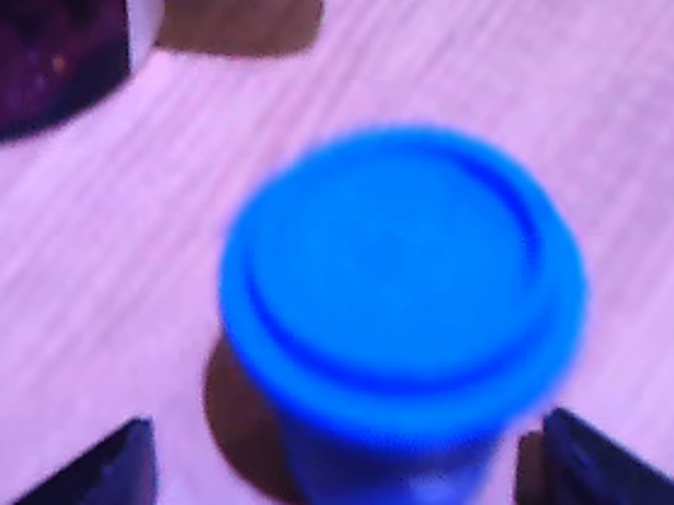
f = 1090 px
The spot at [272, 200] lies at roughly 0.113 meters from the camera.
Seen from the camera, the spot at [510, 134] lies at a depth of 0.175 meters.
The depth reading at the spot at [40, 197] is 0.166 meters.
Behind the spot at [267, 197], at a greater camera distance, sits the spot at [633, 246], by 0.048 meters.
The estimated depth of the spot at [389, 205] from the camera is 0.113 meters.
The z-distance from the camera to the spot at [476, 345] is 0.101 meters.
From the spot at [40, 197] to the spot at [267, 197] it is 0.065 meters.
